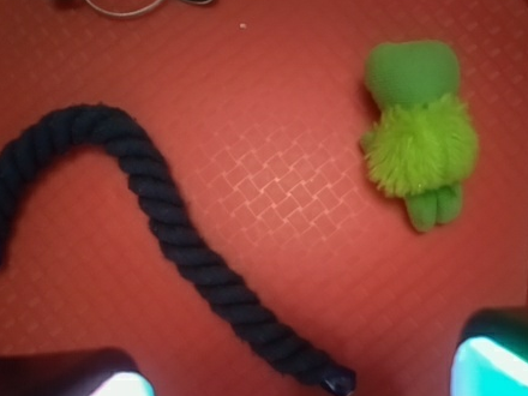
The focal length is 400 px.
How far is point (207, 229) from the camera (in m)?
0.175
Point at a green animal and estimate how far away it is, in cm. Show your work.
Pixel: (421, 148)
Edge pixels: (393, 43), (440, 223)
Size in the image = √((440 − 393)² + (223 − 43)²) = 186 px
Real size ≈ 7.5 cm
Depth = focal length × real size / size in the image = 400 × 7.5 / 186 = 16.1 cm
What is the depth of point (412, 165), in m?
0.150
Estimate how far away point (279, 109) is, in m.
0.179
